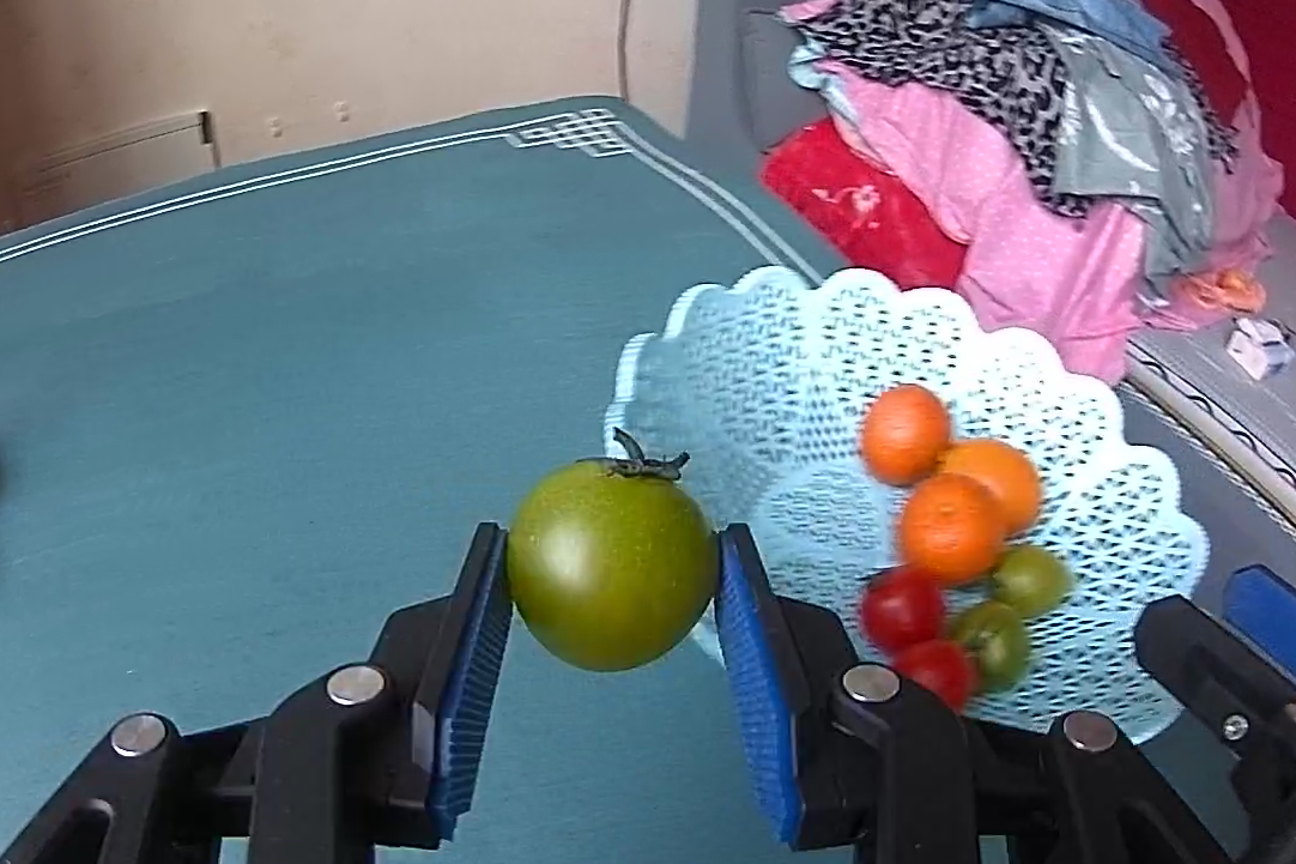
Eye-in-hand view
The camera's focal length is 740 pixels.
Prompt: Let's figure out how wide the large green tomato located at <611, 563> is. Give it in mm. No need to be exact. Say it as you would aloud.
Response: thirty-three millimetres

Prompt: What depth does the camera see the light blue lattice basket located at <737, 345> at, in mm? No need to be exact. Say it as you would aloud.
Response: two hundred seventy-seven millimetres

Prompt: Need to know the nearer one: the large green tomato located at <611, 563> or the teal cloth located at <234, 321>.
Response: the large green tomato

